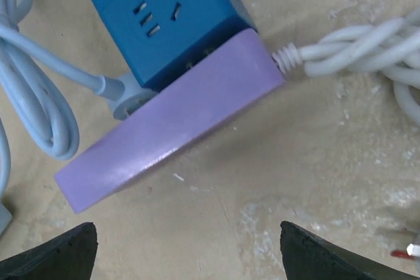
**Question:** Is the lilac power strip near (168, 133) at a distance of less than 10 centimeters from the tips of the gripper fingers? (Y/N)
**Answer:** Y.

